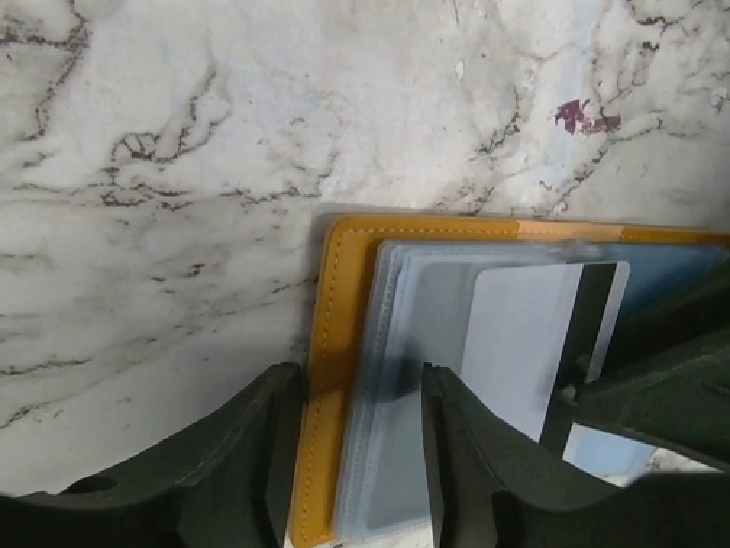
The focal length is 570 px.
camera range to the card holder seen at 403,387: 0.156 metres
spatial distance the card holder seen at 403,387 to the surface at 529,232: 0.057 metres
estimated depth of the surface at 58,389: 0.129 metres
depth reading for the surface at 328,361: 0.149 metres
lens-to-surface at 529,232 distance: 0.162 metres
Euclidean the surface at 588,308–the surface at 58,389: 0.147 metres
